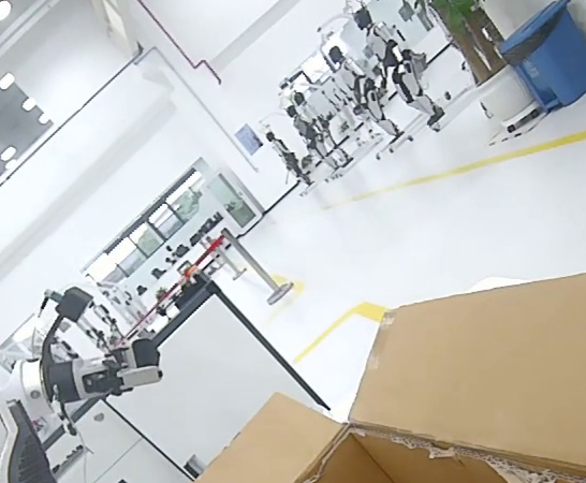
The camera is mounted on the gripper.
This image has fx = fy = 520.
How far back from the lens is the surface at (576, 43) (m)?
About 3.490 m.
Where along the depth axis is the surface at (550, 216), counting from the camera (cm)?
About 245.3 cm.
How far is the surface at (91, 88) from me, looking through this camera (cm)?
About 617.3 cm.
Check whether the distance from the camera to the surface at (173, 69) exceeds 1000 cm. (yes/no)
No.
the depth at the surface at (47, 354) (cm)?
About 66.5 cm.
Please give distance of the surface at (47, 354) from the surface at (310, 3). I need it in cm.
About 633.7 cm.
